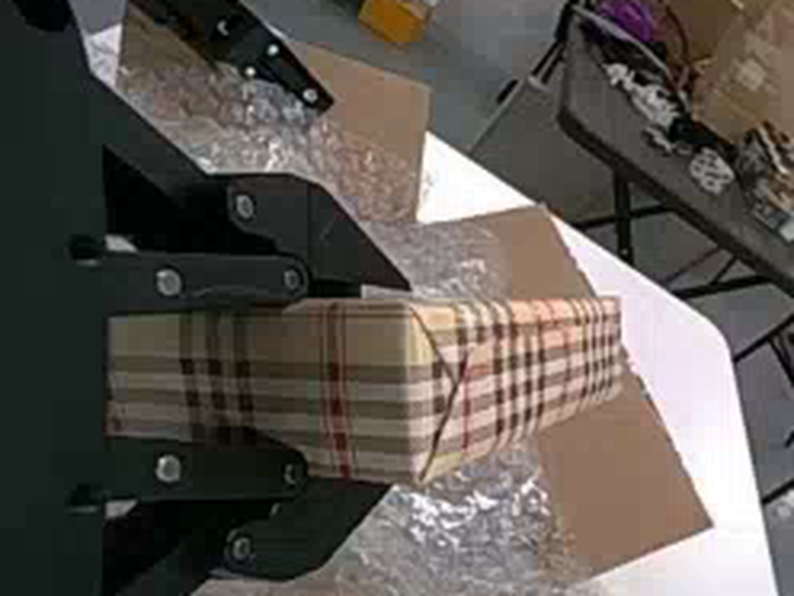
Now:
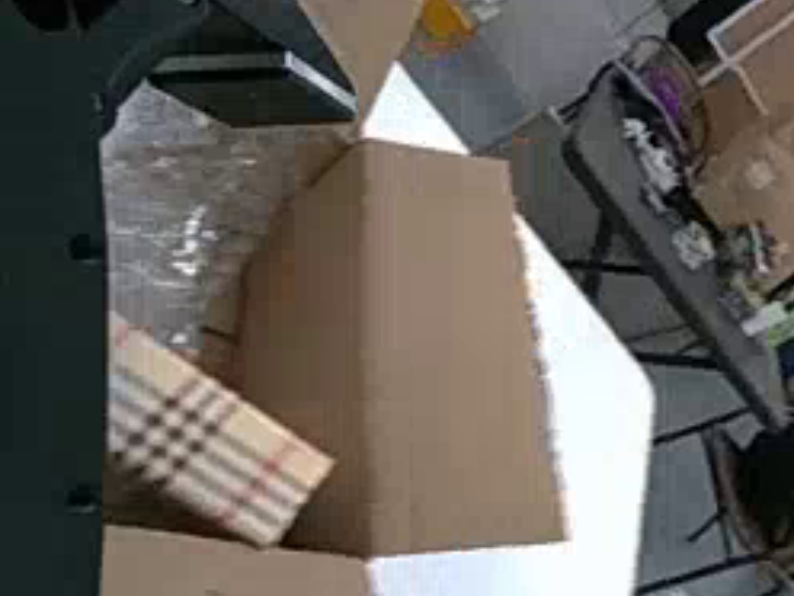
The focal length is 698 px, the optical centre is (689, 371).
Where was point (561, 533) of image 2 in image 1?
[706, 523]
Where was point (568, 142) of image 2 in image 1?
[562, 114]
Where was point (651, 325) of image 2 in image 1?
[689, 257]
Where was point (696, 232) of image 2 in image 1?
[710, 157]
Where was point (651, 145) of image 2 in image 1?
[639, 84]
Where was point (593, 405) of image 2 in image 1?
[676, 368]
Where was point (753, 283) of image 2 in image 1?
[778, 185]
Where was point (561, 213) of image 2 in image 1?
[573, 175]
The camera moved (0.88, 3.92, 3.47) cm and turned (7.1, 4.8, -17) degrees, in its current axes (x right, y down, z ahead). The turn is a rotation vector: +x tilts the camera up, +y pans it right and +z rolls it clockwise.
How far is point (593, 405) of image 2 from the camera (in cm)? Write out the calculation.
In image 1: (676, 368)
Lens distortion: small
Without the rotation = (676, 368) rotated by (-7.1, -4.8, 17) degrees = (606, 441)
Disparity in y = 441 - 405 = 36 px
Pixels from centre = 441 - 371 = 70 px
Depth = (focal length * move down - pixels from centre * move ahead) / disparity = (698 * 3.92 - 70 * 3.47) / 36 = (2736.16 - 242.9) / 36 = 2493.26 / 36 = 69.3 cm
